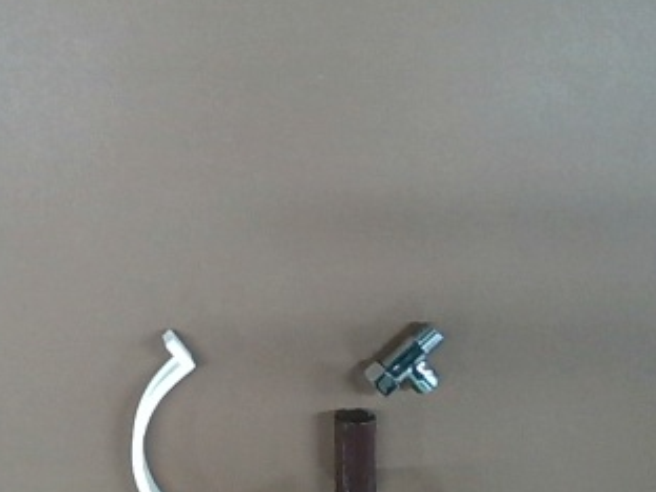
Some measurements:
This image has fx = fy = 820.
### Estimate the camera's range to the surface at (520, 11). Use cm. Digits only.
58.1

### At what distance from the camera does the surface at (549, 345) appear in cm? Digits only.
61.9

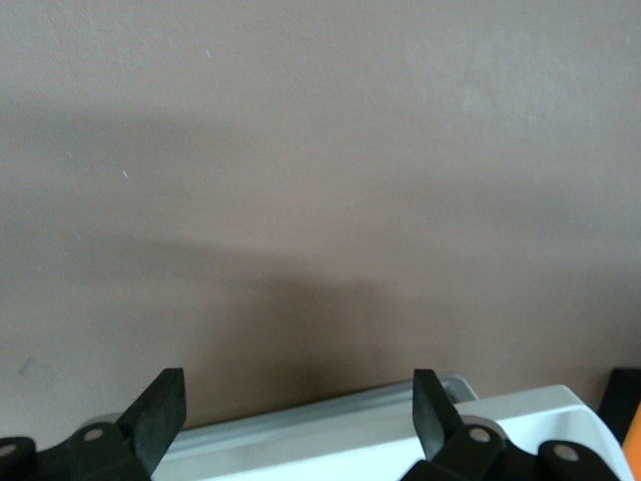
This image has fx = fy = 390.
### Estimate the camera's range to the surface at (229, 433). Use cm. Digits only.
31.4

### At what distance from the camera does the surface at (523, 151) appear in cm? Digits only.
26.4

